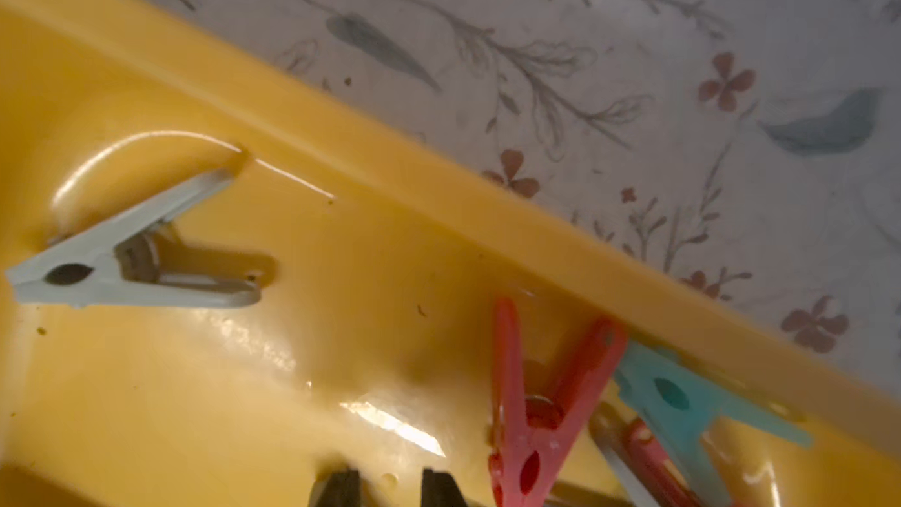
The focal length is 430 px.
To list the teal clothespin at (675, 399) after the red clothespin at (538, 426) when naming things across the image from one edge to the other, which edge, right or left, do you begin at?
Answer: left
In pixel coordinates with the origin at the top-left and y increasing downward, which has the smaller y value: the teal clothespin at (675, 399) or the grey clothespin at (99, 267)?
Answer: the grey clothespin
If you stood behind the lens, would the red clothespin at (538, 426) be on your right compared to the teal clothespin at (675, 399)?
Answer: no
